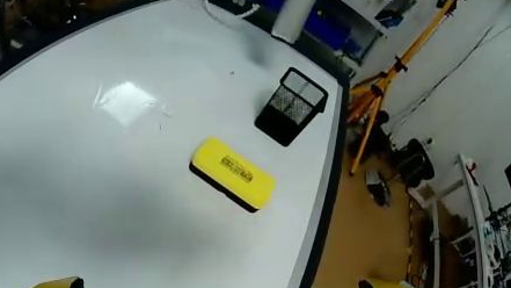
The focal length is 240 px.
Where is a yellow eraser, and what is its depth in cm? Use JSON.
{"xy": [221, 166], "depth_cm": 30.8}
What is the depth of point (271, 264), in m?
0.291
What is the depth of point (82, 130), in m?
0.291
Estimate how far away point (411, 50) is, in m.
1.206
